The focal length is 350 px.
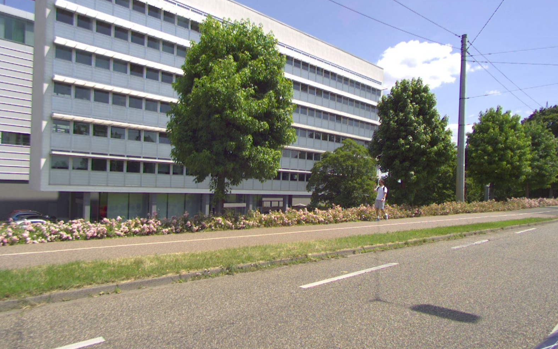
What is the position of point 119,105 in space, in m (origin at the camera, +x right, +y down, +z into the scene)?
(-16.95, -7.01, 36.37)

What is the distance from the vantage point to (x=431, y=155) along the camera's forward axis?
19.3m

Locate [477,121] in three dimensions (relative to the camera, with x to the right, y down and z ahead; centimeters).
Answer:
(1611, -415, 3037)

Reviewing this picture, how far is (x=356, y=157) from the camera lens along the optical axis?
1533 inches

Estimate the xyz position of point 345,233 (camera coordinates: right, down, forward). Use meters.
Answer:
(2.05, 1.78, 11.28)

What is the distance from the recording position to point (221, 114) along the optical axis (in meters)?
11.2

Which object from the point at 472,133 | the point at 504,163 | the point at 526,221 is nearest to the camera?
the point at 526,221

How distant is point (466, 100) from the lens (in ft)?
81.7

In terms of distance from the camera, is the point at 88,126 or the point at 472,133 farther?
the point at 88,126

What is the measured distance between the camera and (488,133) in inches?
1108

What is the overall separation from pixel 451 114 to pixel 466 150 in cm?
1133

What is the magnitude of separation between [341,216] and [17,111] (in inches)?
1855

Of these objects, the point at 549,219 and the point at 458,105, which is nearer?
the point at 549,219

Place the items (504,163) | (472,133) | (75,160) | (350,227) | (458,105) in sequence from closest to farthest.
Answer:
(350,227)
(458,105)
(504,163)
(472,133)
(75,160)

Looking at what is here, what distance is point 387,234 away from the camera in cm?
1098

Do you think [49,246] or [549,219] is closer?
[49,246]

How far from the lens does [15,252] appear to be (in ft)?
23.2

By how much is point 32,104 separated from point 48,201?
1539 cm

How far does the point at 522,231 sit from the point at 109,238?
14.5 metres

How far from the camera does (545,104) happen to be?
62.9 m

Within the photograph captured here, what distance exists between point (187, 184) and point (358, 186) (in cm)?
1973

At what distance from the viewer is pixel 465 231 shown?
41.5ft

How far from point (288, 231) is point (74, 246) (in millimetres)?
6209
